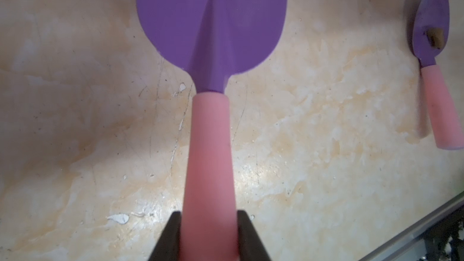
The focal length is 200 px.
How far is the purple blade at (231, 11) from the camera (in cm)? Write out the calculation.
Physical size ≈ 7.1 cm
Edges: (137, 11), (285, 11)
Apparent size = 285 - 137 = 148 px
Depth = focal length · physical size / apparent size = 200 · 7.1 / 148 = 9.6 cm
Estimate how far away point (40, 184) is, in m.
0.157
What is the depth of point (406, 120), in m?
0.270
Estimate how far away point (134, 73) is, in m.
0.176
